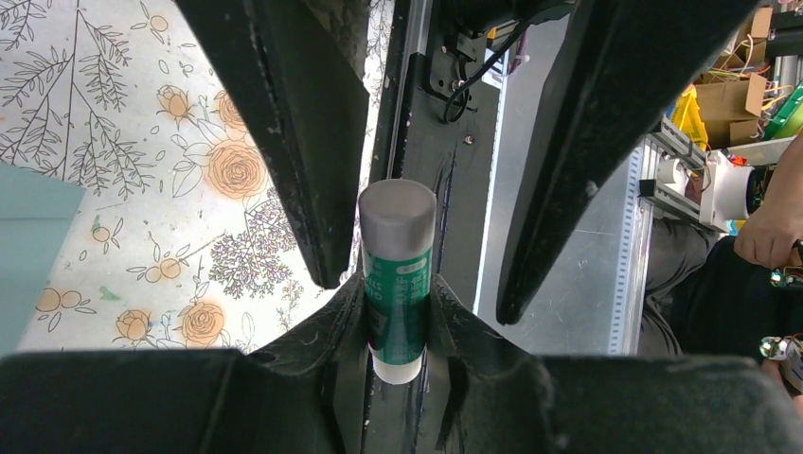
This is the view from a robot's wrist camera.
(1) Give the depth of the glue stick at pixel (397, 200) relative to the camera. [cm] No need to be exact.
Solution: 10 cm.
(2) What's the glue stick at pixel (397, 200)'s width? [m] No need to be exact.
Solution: 0.02 m.
